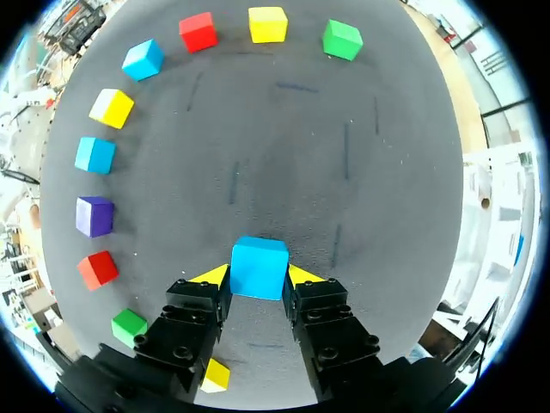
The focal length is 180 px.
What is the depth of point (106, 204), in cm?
12.0
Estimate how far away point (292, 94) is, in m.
0.126
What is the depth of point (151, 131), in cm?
12.8
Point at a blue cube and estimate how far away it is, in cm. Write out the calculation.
Pixel: (259, 258)
Edge pixels: (231, 264), (286, 271)
Span in pixels = √((286 - 231)² + (271 - 264)²) = 55 px
Actual span ≈ 2.8 cm
Distance = focal length × actual span / span in pixels = 180 × 2.8 / 55 = 9.2 cm
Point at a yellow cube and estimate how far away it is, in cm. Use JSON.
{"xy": [121, 103], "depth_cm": 11.1}
